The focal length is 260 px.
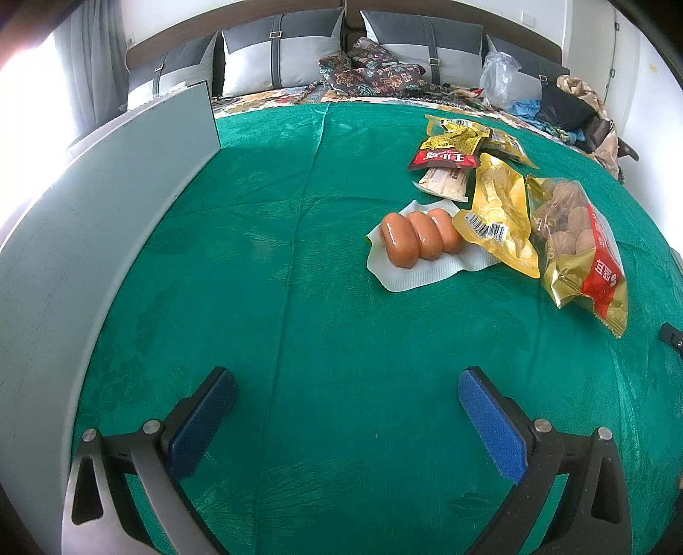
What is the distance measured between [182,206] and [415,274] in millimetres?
219

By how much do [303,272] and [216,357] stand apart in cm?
7.1

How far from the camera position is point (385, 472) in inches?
3.61

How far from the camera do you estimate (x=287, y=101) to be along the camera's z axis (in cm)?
68.5

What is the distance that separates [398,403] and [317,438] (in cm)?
3.9

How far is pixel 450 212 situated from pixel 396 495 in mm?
187

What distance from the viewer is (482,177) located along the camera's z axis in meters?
0.193

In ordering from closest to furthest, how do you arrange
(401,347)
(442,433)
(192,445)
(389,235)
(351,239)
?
1. (192,445)
2. (442,433)
3. (401,347)
4. (389,235)
5. (351,239)

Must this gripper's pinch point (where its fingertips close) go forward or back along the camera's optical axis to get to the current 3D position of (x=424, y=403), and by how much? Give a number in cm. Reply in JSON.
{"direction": "back", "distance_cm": 2.1}

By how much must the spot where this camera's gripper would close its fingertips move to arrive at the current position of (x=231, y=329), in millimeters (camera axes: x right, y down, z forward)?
(-61, -15, 3)

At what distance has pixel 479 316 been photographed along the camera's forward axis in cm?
13.6

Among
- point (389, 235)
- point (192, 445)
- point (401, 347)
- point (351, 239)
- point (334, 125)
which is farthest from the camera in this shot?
point (334, 125)

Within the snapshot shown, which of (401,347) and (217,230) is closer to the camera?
(401,347)

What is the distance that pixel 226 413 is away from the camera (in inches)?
3.90

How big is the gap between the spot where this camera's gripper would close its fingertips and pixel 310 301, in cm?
3.8

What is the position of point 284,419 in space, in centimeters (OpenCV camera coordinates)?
(-2.7, 5.6, 10.6)

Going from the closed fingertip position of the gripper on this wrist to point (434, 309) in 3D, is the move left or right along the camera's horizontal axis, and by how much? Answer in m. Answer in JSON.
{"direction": "right", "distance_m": 0.050}

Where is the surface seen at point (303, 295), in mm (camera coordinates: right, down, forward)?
(-23, 1, 146)

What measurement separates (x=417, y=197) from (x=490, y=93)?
47.56 inches

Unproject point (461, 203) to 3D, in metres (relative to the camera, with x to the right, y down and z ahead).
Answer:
(0.096, -0.075, 0.193)

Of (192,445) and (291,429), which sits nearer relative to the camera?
(192,445)

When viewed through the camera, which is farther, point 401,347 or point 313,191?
point 313,191

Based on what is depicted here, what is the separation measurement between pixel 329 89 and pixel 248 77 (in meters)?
0.422

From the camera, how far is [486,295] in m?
0.144

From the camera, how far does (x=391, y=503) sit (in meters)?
0.083

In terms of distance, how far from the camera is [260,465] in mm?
93

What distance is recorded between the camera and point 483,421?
8.2 centimetres
